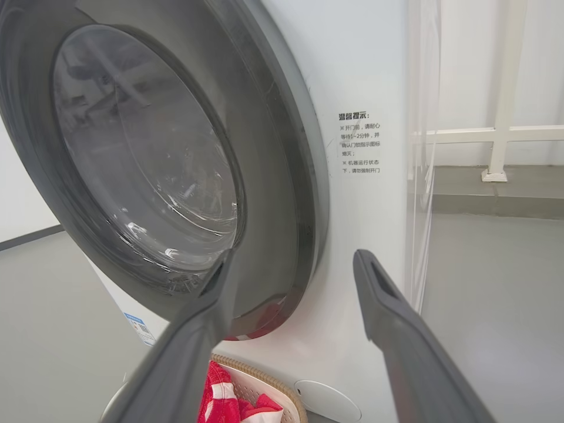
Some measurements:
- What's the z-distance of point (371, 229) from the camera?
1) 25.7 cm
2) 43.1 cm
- 1) 25.7 cm
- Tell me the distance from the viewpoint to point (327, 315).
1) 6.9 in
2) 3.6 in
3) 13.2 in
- 3) 13.2 in
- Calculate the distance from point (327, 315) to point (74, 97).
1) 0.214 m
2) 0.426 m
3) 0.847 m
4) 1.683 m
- 2) 0.426 m
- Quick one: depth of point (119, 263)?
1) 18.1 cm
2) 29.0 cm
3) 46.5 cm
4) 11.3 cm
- 3) 46.5 cm
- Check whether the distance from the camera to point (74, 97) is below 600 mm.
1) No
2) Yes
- 2) Yes
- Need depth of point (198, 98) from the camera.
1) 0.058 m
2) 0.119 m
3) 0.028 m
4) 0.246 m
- 4) 0.246 m
